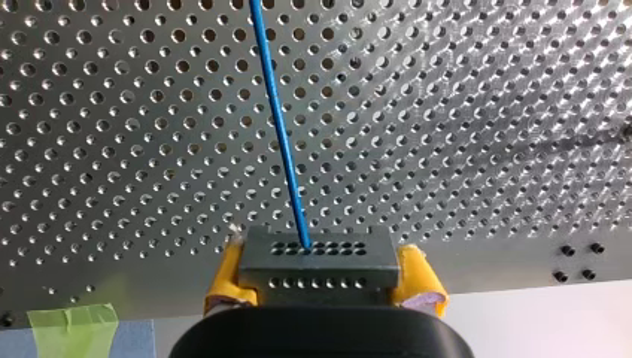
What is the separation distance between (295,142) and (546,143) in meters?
0.207

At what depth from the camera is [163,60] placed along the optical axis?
1.005ft

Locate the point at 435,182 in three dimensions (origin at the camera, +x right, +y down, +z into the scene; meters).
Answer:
(0.099, -0.007, 0.374)

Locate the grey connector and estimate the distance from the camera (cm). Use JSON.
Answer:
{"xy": [318, 258], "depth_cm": 11.9}

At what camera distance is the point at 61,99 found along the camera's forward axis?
0.311 m

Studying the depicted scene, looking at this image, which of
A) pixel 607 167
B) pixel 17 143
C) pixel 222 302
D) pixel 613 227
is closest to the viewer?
pixel 222 302

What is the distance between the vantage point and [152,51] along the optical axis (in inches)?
11.93

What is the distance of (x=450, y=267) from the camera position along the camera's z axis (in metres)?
0.417

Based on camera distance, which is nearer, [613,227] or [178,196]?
[178,196]

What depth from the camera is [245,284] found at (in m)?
0.117

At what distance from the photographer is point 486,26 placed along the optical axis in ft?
1.059

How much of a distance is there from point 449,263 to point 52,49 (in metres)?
0.356

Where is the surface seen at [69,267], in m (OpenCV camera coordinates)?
(-0.203, 0.062, 0.368)

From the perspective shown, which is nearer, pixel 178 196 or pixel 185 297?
pixel 178 196

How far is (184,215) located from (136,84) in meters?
0.106

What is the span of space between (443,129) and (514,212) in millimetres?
111

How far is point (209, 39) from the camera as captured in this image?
307 millimetres

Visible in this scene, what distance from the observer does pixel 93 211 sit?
0.348 meters
